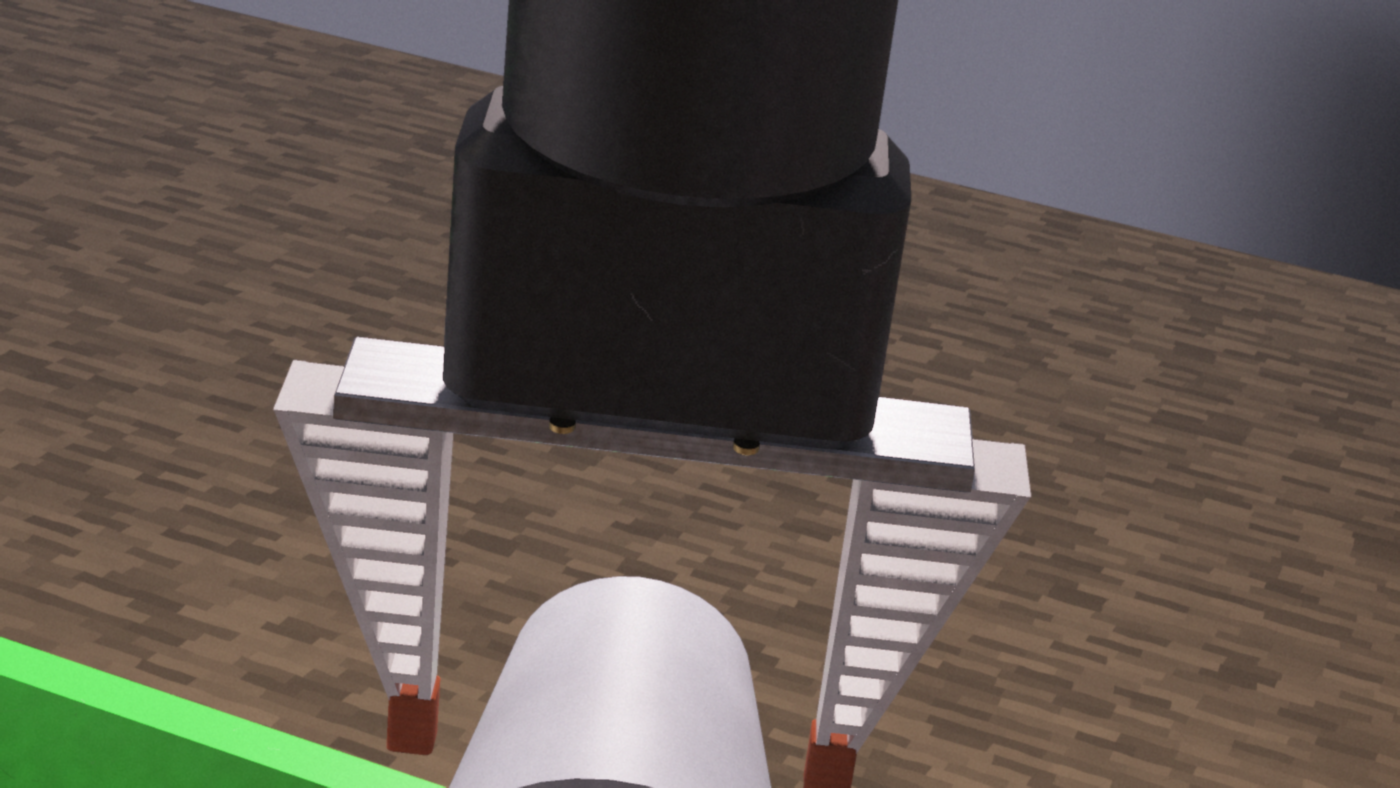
The depth of the spot at pixel [512, 657] is 0.51 m.
The camera's distance to the spot at pixel [1310, 432] comes out to 3.93 m.
Subtracting the depth of the spot at pixel [880, 23] from that of the spot at pixel [544, 584] gives 2.76 m.
The scene depth at the spot at pixel [896, 384] is 3.91 m.
Measured from the camera, the spot at pixel [592, 4] is 0.38 m away.
Measured point to point, the spot at pixel [1310, 432] and the spot at pixel [896, 384] are 0.69 m apart.
Going straight from the spot at pixel [880, 23] to the spot at pixel [544, 584] covers 2.79 m.
